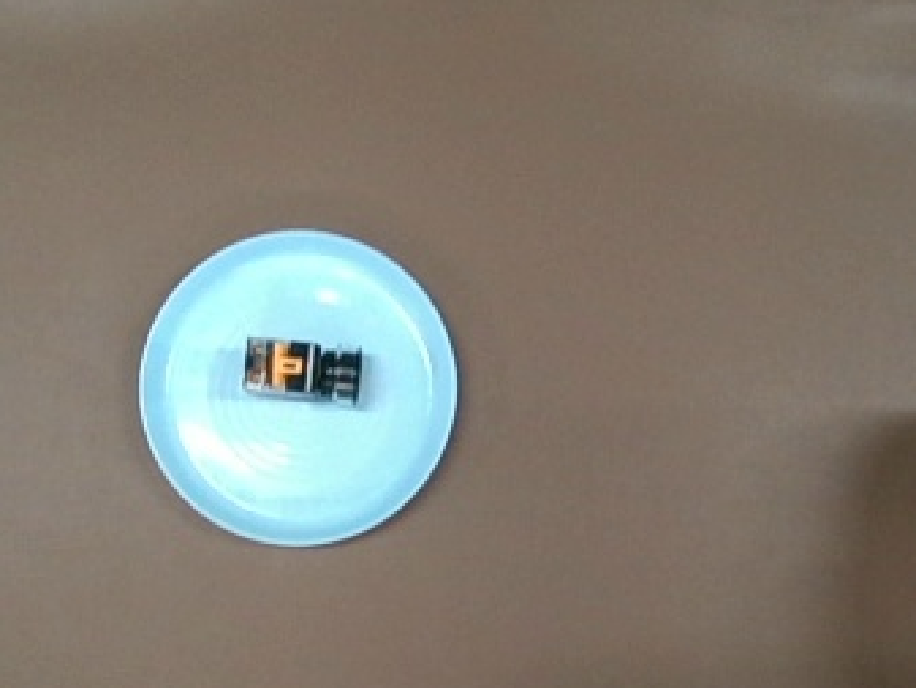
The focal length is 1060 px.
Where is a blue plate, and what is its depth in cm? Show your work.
Pixel: (281, 469)
Endpoints: (139, 388), (455, 388)
Span in pixels = 455 - 139 = 316 px
True span ≈ 18.5 cm
Distance from the camera = focal length * true span / span in pixels = 1060 * 18.5 / 316 = 62.1 cm
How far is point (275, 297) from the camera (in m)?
0.64
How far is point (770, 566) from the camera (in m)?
0.65
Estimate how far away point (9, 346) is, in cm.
62.7
